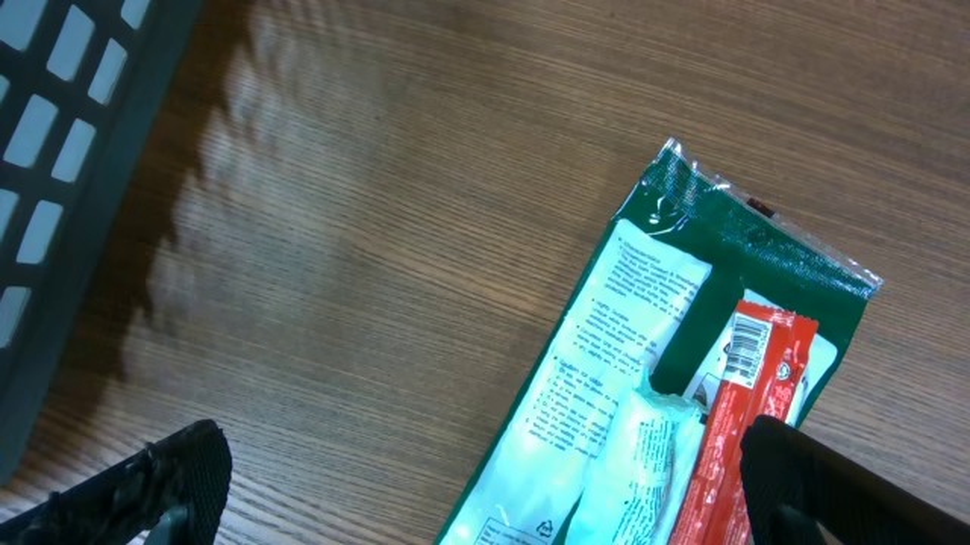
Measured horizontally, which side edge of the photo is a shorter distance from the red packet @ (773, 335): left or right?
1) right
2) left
1)
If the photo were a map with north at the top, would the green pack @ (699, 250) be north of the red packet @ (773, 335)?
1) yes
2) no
1)
